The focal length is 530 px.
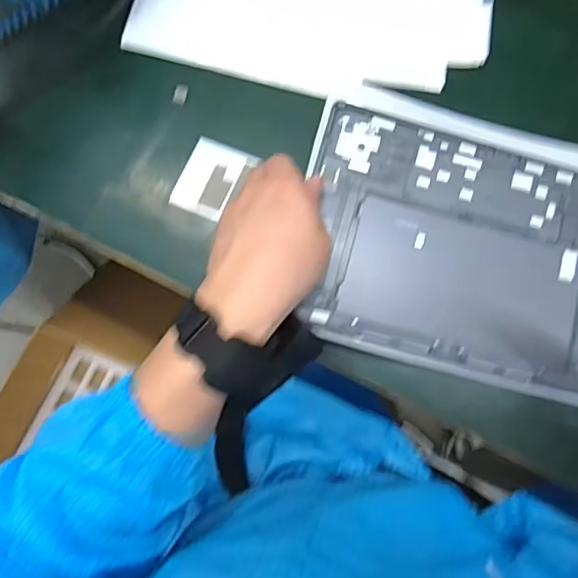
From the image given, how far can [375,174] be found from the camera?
38.9cm

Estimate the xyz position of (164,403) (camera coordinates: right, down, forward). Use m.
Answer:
(-0.066, 0.060, 0.309)

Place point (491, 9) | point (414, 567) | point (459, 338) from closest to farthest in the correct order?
point (414, 567)
point (459, 338)
point (491, 9)

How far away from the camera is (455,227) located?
0.387 m

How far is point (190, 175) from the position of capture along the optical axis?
0.442 metres

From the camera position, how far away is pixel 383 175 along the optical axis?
0.389m

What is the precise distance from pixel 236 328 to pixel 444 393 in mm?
195

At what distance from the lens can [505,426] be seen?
40.6cm

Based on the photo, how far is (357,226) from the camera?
387 millimetres

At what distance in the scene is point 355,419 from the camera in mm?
510

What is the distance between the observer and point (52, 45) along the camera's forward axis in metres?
0.477

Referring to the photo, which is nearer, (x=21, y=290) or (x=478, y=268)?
(x=478, y=268)

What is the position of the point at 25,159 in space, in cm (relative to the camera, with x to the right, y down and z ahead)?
(-21.8, -11.2, 46.3)

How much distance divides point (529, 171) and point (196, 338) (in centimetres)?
28.0

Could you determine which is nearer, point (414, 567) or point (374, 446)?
point (414, 567)

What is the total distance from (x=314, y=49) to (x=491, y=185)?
198 mm

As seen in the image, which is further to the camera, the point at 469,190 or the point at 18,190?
the point at 18,190

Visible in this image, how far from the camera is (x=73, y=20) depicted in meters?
0.474

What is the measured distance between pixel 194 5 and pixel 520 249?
356 mm

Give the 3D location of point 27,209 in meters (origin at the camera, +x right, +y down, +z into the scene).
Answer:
(-0.210, -0.068, 0.454)

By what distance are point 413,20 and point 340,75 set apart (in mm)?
86

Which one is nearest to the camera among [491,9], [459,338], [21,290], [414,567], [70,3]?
[414,567]

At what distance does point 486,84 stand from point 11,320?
42.86 inches
